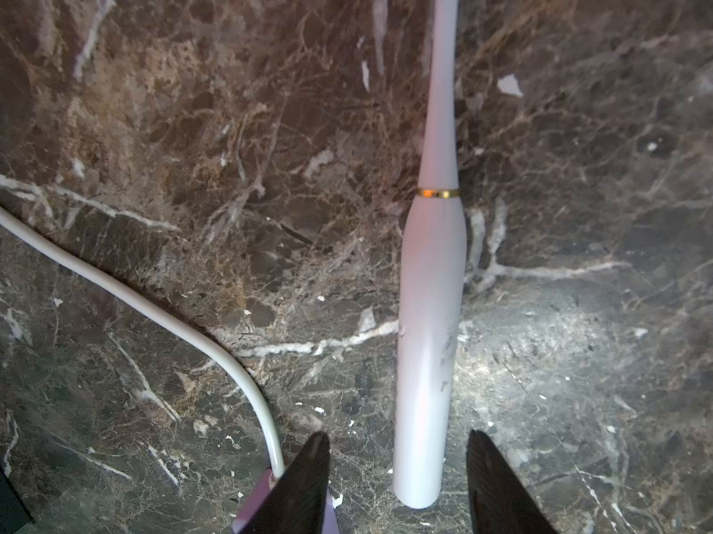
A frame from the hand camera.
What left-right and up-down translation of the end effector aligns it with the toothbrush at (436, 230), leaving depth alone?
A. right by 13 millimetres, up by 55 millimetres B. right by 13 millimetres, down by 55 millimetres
A. right by 13 millimetres, up by 55 millimetres
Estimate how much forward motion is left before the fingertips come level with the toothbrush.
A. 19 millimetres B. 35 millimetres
B. 35 millimetres
